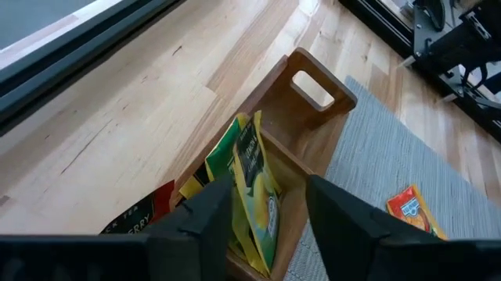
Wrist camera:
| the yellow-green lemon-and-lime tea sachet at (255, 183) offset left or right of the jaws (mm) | 9 left |
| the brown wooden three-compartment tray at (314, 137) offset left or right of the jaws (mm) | 45 right |
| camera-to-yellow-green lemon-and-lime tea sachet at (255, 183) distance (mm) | 141 |
